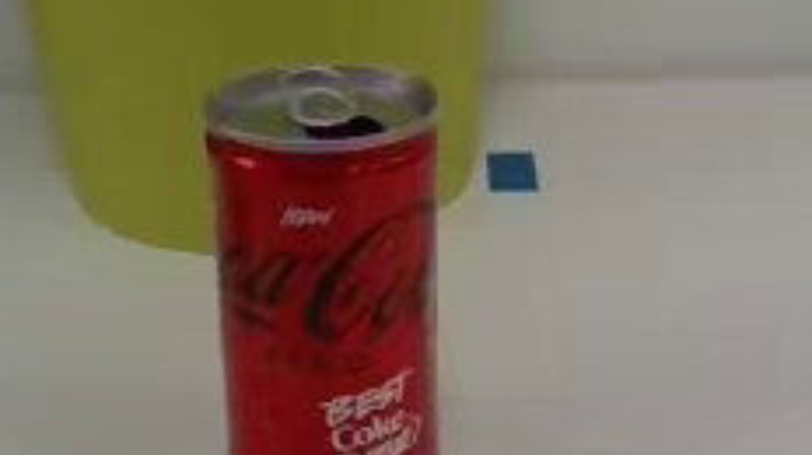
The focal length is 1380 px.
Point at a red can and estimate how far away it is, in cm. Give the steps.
Pixel: (327, 295)
Endpoints: (218, 302), (432, 302)
Size in pixels = 432 - 218 = 214 px
Physical size ≈ 4.9 cm
Depth = focal length * physical size / size in pixels = 1380 * 4.9 / 214 = 31.6 cm
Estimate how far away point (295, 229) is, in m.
0.29
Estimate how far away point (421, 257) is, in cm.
31.0
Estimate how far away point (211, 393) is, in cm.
39.2
